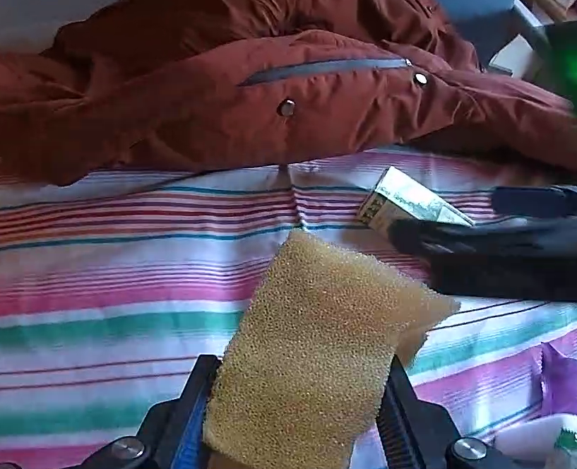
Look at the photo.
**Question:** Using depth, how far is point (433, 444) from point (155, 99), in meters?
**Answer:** 0.196

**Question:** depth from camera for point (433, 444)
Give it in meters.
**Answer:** 0.076

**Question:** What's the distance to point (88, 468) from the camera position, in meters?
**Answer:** 0.066

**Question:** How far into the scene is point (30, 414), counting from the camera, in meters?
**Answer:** 0.170

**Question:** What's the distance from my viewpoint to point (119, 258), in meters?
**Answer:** 0.227

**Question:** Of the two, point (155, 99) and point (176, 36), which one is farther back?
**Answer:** point (176, 36)

